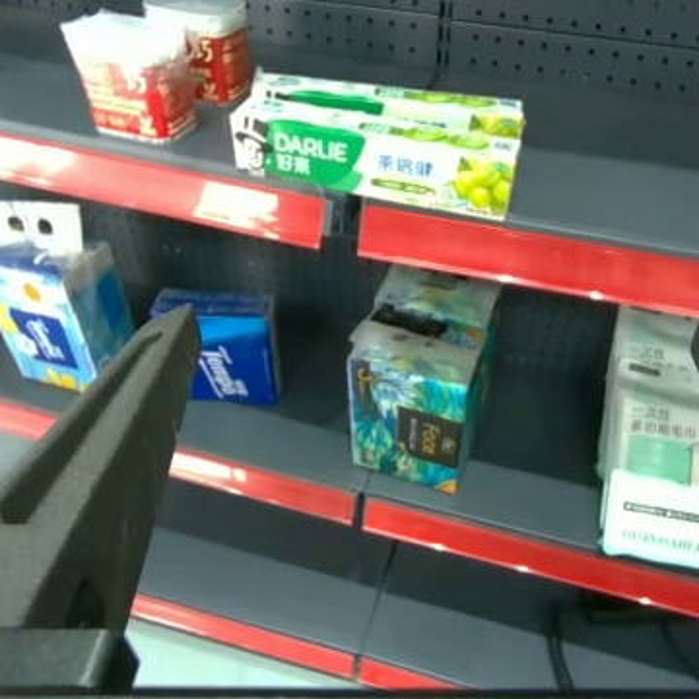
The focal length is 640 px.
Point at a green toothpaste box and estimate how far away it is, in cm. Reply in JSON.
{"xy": [463, 113], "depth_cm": 51.0}
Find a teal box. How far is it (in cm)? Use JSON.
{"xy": [57, 301], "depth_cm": 76.4}
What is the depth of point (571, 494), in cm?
78.6
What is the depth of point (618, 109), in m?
0.65
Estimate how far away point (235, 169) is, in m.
0.51
